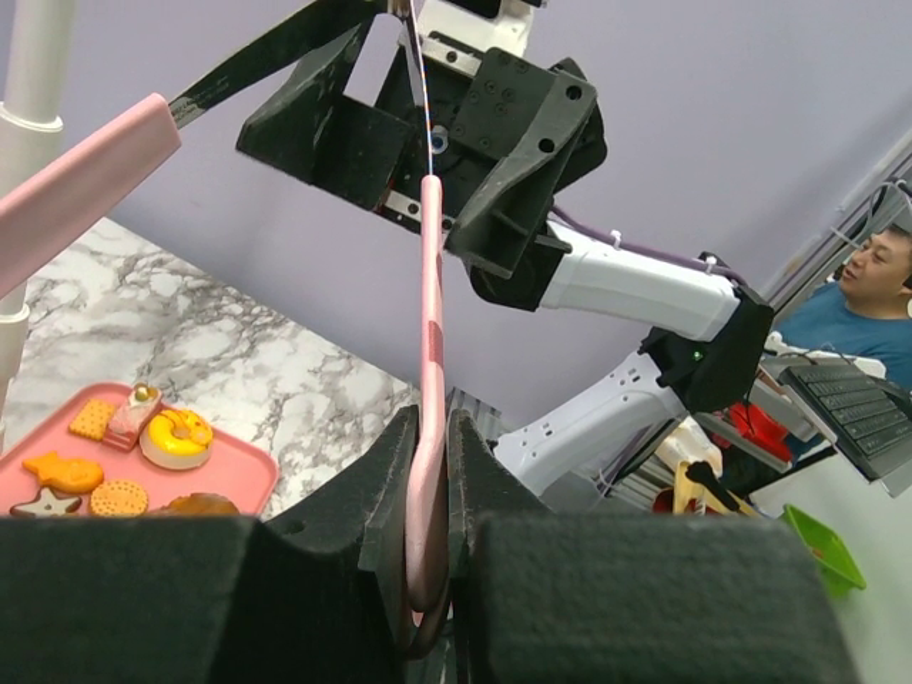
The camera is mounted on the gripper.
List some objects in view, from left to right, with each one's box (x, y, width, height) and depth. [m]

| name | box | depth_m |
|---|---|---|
| pink tray | [0, 383, 278, 131] | 0.610 |
| orange fish cookie | [23, 452, 81, 42] | 0.496 |
| square cracker | [68, 399, 49, 43] | 0.554 |
| orange fish cookie | [90, 480, 58, 37] | 0.506 |
| pink cake slice | [103, 385, 58, 67] | 0.548 |
| yellow duck donut | [140, 409, 74, 61] | 0.565 |
| black keyboard | [779, 359, 133, 121] | 0.660 |

